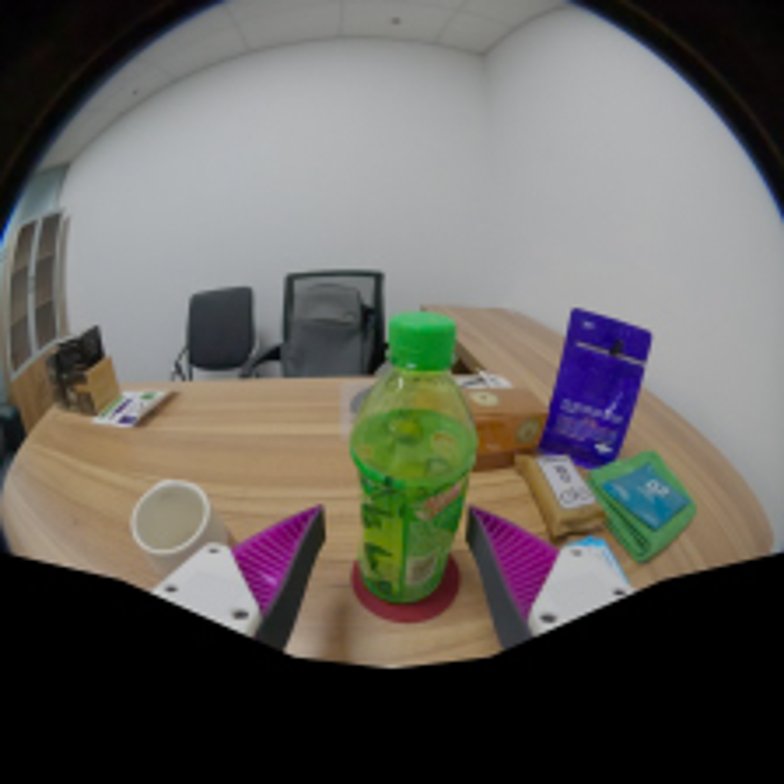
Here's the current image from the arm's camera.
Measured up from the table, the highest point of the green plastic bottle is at 202 mm.
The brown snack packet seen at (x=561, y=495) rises 34 mm from the table.
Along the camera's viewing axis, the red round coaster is 194 mm out.
